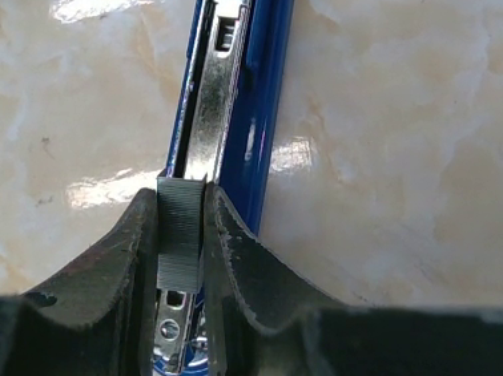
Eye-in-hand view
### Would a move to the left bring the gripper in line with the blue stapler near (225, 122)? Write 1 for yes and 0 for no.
0

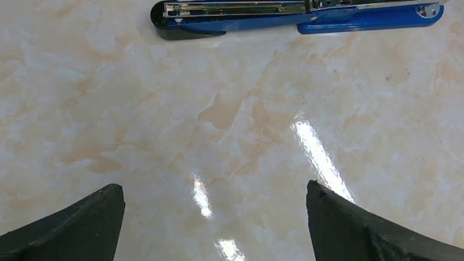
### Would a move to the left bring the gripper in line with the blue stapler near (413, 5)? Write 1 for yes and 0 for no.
0

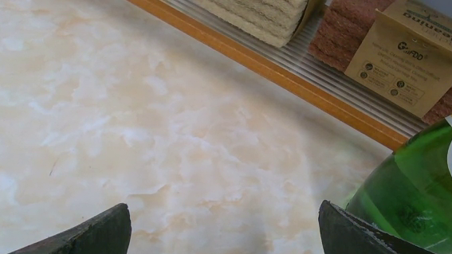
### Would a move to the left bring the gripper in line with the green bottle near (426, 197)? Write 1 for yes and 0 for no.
0

